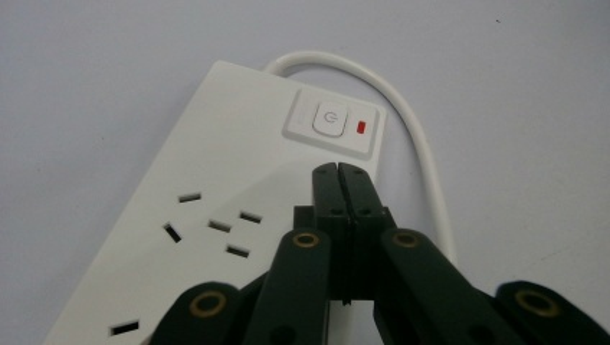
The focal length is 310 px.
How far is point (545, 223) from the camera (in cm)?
15.2
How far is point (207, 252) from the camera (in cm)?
10.4
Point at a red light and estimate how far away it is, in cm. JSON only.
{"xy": [361, 128], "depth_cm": 13.5}
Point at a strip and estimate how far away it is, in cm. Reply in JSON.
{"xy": [216, 187], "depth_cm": 11.6}
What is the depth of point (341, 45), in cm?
19.7
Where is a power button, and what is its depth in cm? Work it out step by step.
Position in the image: (330, 120)
Opposite edges: (315, 115), (344, 122)
Apparent span = √((344 - 315)² + (122 - 115)²) = 30 px
Actual span ≈ 1.3 cm
Depth = focal length · actual span / apparent span = 310 · 1.3 / 30 = 13.4 cm
